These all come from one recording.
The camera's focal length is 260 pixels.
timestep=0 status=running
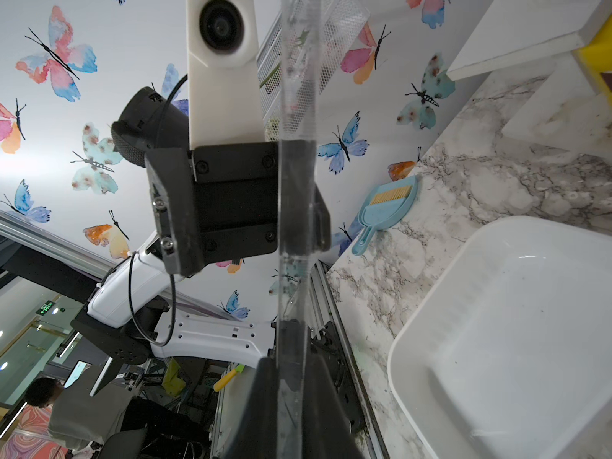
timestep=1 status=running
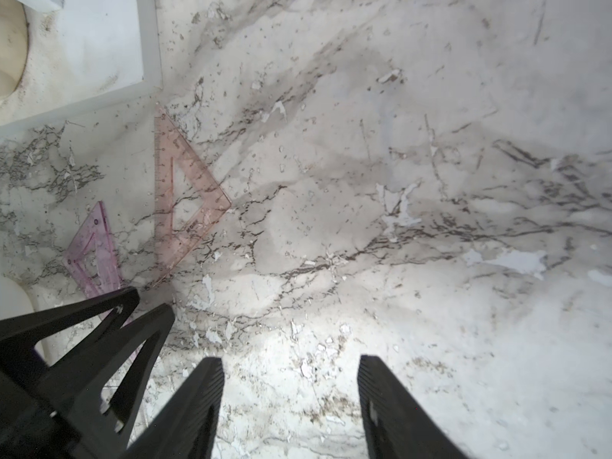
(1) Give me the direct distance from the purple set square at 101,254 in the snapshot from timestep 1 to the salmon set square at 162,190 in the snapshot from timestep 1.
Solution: 8.1 centimetres
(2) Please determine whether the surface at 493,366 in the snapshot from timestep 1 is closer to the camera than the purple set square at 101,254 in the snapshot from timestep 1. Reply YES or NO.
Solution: YES
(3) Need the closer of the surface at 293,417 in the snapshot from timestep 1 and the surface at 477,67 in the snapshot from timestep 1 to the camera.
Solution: The surface at 477,67 in the snapshot from timestep 1
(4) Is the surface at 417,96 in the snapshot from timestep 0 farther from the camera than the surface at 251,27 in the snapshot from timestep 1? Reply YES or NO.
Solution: YES
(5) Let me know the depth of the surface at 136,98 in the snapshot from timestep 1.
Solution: 17.4 centimetres
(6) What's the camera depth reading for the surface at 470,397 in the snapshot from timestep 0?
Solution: 31.5 centimetres
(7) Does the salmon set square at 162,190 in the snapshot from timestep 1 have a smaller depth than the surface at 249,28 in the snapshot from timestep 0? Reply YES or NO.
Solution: NO
